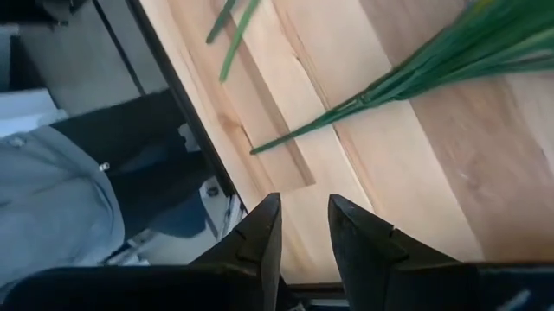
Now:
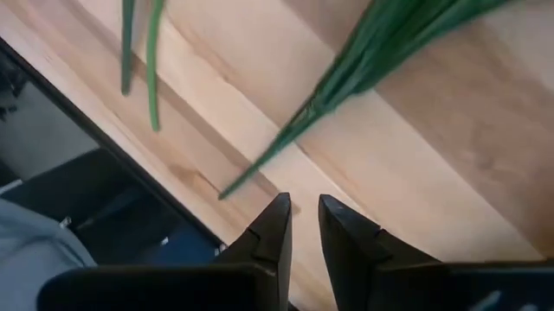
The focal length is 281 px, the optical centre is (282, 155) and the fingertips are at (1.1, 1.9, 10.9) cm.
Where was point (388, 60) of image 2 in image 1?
[430, 82]
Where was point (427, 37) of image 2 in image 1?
[461, 74]
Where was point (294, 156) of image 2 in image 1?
[328, 136]
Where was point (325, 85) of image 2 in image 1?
[377, 86]
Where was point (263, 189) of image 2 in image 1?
[291, 155]
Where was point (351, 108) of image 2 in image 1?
[387, 111]
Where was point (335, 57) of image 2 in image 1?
[393, 67]
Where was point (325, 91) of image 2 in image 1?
[375, 90]
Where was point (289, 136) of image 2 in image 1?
[331, 119]
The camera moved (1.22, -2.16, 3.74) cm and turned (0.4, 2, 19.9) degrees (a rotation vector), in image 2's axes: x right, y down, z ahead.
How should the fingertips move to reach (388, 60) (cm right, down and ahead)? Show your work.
In image 1: (430, 82)
Lens distortion: small
Without the rotation = (430, 82) rotated by (-0.4, -2, -19.9) degrees = (385, 42)
Disparity in y = 42 - 60 = -18 px
Pixels from centre = 42 - 155 = -113 px
Depth = (focal length * move down - pixels from centre * move ahead) / disparity = (281 * (-2.16) - (-113) * 3.74) / (-18) = (-606.96 - (-422.62)) / (-18) = -184.34 / (-18) = 10.2 cm
Right of the camera = (x - centre x) * depth / focal length = (388 - 282) * 10.2 / 281 = 3.8 cm
Down from the camera = (y - centre y) * depth / focal length = (60 - 155) * 10.2 / 281 = -3.4 cm
From the fingertips = (right, down, depth) - fingertips = (3.8, -3.4, 10.2) - (1.1, 1.9, 10.9) = (2.7, -5.3, -0.7) cm
Would closing now pinch that exact spot? no
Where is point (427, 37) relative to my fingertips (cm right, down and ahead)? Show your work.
In image 1: (461, 74)
Lens distortion: small
Without the rotation = (461, 74) rotated by (-0.4, -2, -19.9) degrees = (411, 24)
Disparity in x = 411 - 427 = -16 px
Pixels from centre = 411 - 282 = 129 px
Depth = (focal length * move right - pixels from centre * move ahead) / disparity = (281 * 1.22 - 129 * 3.74) / (-16) = (342.82 - 482.46) / (-16) = -139.64 / (-16) = 8.7 cm
Right of the camera = (x - centre x) * depth / focal length = (427 - 282) * 8.7 / 281 = 4.5 cm
Down from the camera = (y - centre y) * depth / focal length = (37 - 155) * 8.7 / 281 = -3.7 cm
From the fingertips = (right, down, depth) - fingertips = (4.5, -3.7, 8.7) - (1.1, 1.9, 10.9) = (3.4, -5.6, -2.2) cm
Would closing now pinch that exact spot? no
